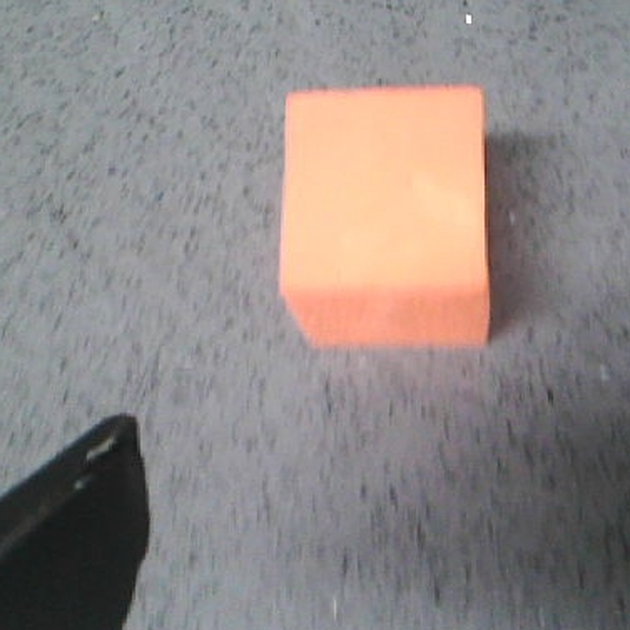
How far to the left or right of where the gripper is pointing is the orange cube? Left by 0.010 m.
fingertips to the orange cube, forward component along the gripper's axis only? About 0.126 m.
